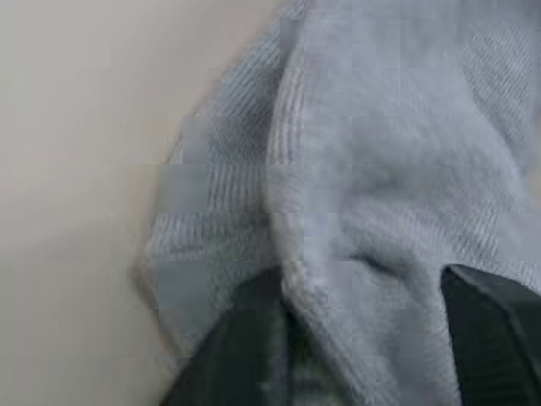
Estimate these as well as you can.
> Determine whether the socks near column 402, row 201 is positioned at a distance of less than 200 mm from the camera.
Yes
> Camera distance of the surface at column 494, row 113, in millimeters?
Roughly 145 mm
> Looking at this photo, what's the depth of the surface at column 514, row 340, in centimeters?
Roughly 6.7 cm
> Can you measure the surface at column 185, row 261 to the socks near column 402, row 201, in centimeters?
Roughly 4.5 cm
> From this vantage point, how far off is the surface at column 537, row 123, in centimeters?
Roughly 19.0 cm
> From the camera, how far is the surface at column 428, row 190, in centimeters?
Roughly 11.9 cm
